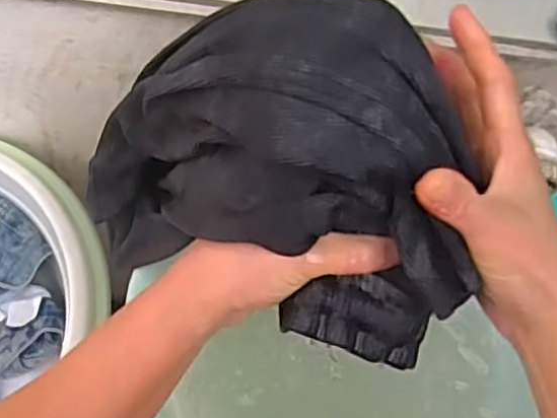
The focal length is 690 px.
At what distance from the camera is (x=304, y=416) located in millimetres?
582

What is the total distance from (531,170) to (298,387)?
0.31 meters

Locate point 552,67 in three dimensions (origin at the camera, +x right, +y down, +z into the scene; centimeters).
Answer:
(21.9, -11.7, 59.2)

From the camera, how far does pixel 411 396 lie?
60.1 centimetres

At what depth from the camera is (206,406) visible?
55.8 cm

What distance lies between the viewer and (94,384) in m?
0.33

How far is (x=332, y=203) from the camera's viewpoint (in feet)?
1.05

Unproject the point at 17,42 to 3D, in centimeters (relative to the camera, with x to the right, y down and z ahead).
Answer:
(-23.9, -15.3, 59.2)

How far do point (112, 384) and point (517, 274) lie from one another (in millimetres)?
194

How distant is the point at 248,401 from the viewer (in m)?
0.57

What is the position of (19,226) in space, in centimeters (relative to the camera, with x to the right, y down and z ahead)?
(-28.8, 2.0, 73.4)

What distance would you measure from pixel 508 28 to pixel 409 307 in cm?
28.5

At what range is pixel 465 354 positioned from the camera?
0.61 m

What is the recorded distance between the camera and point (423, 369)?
60.9 centimetres

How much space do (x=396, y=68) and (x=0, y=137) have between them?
0.57 meters

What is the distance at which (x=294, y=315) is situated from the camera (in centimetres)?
36.6

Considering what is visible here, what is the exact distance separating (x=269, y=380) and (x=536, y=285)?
298 millimetres

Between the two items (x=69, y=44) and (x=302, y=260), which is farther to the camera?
(x=69, y=44)

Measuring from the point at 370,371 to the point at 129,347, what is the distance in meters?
0.30
